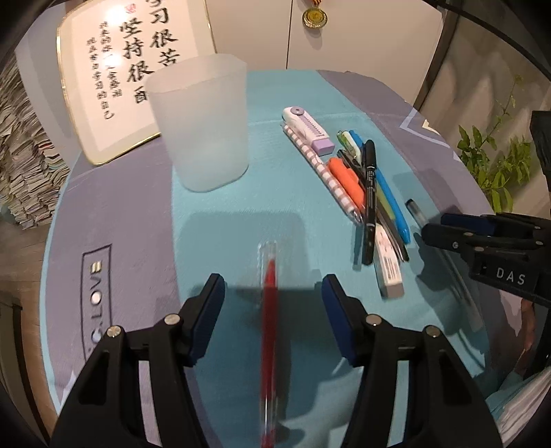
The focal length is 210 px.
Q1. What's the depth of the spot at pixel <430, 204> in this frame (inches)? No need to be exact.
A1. Maybe 7 in.

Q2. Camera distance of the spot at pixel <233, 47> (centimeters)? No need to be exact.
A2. Maybe 39 cm.

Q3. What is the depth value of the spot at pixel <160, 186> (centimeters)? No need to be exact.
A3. 17 cm.

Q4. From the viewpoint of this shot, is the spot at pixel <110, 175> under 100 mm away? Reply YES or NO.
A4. NO

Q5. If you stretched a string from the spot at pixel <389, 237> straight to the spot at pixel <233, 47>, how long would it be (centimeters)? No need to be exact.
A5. Around 56 cm.

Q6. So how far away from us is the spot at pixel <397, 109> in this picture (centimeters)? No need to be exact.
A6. Around 28 cm.

